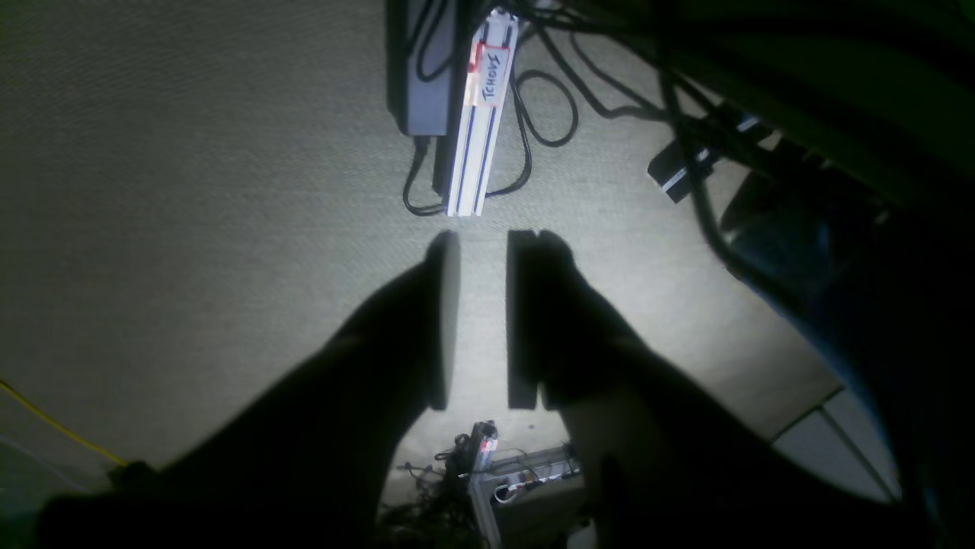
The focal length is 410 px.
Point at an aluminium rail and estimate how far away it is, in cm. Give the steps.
Pixel: (482, 113)
Opposite edges: (461, 109), (500, 117)
Size in the image = sqrt((500 - 461)^2 + (117 - 109)^2) = 40 px
Physical size: about 5.2 cm
Depth = focal length * physical size / size in the image = 410 * 5.2 / 40 = 53.3 cm
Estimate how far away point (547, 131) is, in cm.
66.7
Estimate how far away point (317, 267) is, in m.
0.731
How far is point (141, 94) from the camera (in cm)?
49.7
